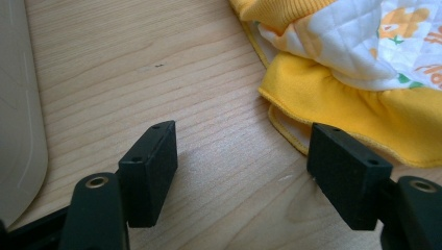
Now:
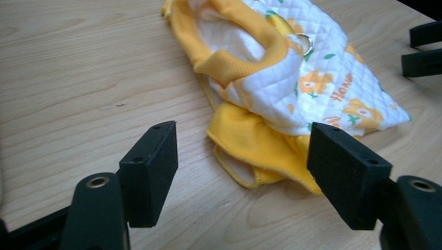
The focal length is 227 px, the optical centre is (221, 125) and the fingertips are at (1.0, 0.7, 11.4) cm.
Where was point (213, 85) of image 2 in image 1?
[264, 35]
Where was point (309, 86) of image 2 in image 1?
[389, 30]
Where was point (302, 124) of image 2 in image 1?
[392, 74]
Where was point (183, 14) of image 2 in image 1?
out of view
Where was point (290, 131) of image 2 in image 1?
[371, 85]
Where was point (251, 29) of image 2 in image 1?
out of view
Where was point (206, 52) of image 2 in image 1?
out of view
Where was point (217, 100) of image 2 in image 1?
[269, 54]
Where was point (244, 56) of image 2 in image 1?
out of view
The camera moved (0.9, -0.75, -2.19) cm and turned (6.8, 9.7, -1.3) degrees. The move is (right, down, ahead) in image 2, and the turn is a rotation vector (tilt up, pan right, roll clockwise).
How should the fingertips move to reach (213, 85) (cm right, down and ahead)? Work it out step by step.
Same point in image 1: (264, 35)
Lens distortion: small
Without the rotation = (264, 35) rotated by (-6.8, -9.7, 1.3) degrees = (226, 67)
Disparity in y = 67 - 85 = -18 px
Pixels from centre = 67 - 125 = -58 px
Depth = (focal length * move down - pixels from centre * move ahead) / disparity = (227 * (-0.75) - (-58) * (-2.19)) / (-18) = (-170.25 - 127.02) / (-18) = -297.27 / (-18) = 16.5 cm
Right of the camera = (x - centre x) * depth / focal length = (213 - 221) * 16.5 / 227 = -0.6 cm
Down from the camera = (y - centre y) * depth / focal length = (85 - 125) * 16.5 / 227 = -2.9 cm
From the fingertips = (right, down, depth) - fingertips = (-0.6, -2.9, 16.5) - (1.0, 0.7, 11.4) = (-1.6, -3.6, 5.1) cm
Between the fingers? no
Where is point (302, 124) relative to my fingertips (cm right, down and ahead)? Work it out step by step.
Same point in image 1: (392, 74)
Lens distortion: small
Without the rotation = (392, 74) rotated by (-6.8, -9.7, 1.3) degrees = (337, 108)
Disparity in x = 337 - 302 = 35 px
Pixels from centre = 337 - 221 = 116 px
Depth = (focal length * move right - pixels from centre * move ahead) / disparity = (227 * 0.9 - 116 * (-2.19)) / 35 = (204.3 - (-254.04)) / 35 = 458.34 / 35 = 13.1 cm
Right of the camera = (x - centre x) * depth / focal length = (302 - 221) * 13.1 / 227 = 4.7 cm
Down from the camera = (y - centre y) * depth / focal length = (124 - 125) * 13.1 / 227 = -0.1 cm
From the fingertips = (right, down, depth) - fingertips = (4.7, -0.1, 13.1) - (1.0, 0.7, 11.4) = (3.7, -0.8, 1.7) cm
Between the fingers? no
